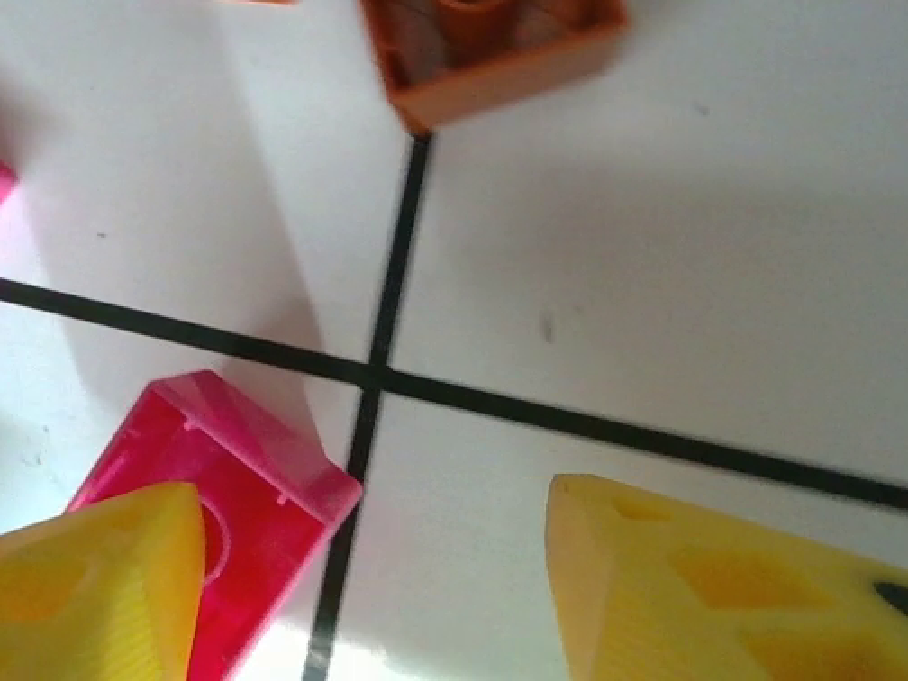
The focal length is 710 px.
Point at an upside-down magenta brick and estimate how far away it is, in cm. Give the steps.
Position in the image: (233, 501)
Opposite edges: (142, 392), (286, 597)
Span in pixels = sqrt((286 - 142)^2 + (597 - 392)^2) = 251 px
Physical span ≈ 3.4 cm
Distance = focal length * physical span / span in pixels = 710 * 3.4 / 251 = 9.6 cm
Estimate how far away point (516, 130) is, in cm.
11.2
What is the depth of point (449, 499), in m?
0.110
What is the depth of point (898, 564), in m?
0.098
